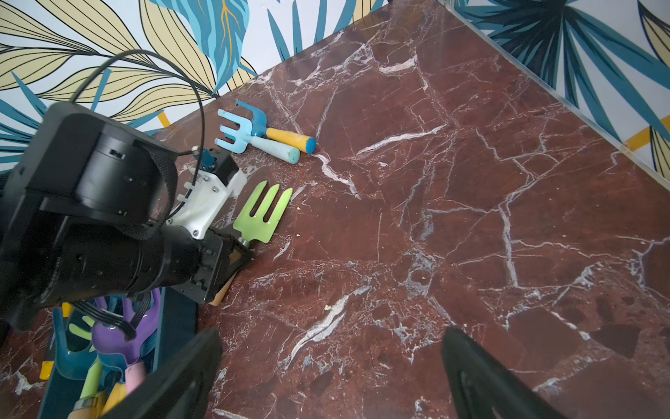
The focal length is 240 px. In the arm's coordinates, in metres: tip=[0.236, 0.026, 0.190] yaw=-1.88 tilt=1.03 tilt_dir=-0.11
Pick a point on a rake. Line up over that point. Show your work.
Rake: at (262, 214)
Going straight down, the gripper lands at: (385, 349)
Gap right in the image ≈ -0.165 m
Gap up in the image ≈ 0.170 m
Image right, in the arm's axes = (cos(yaw), sin(yaw)) = (cos(-1.88), sin(-1.88)) = (-0.304, -0.953)
Image up, in the arm's axes = (-sin(yaw), cos(yaw)) = (0.953, -0.304)
Move = gap right · image right + gap up · image up = -0.165 · (-0.304, -0.953) + 0.170 · (0.953, -0.304) = (0.212, 0.106) m
Target = tip + move = (0.236, 0.026) + (0.212, 0.106) = (0.448, 0.132) m
Distance to move = √(0.212² + 0.106²) = 0.237 m
Lined up before the move (within 0.02 m)? 0.237 ≥ 0.02, so no
